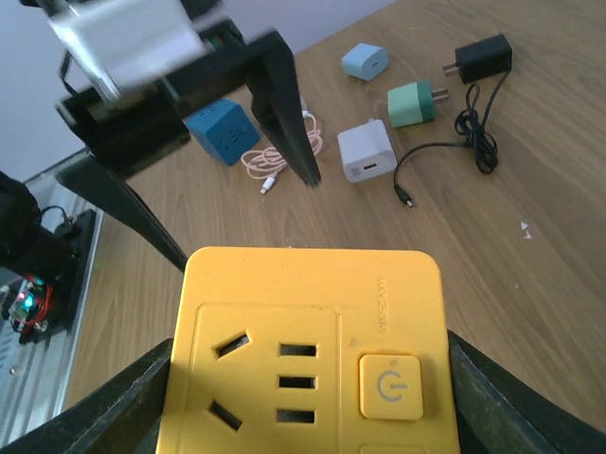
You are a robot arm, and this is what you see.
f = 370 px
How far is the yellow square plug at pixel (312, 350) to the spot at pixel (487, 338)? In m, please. 0.212
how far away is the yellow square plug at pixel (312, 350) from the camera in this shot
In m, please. 0.078
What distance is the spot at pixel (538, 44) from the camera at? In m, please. 0.394
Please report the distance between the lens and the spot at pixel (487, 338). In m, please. 0.246
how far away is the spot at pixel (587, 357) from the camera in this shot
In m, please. 0.219
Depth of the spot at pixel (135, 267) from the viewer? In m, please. 0.437
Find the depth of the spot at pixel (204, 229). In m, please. 0.429
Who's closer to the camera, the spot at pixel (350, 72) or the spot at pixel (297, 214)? spot at pixel (297, 214)
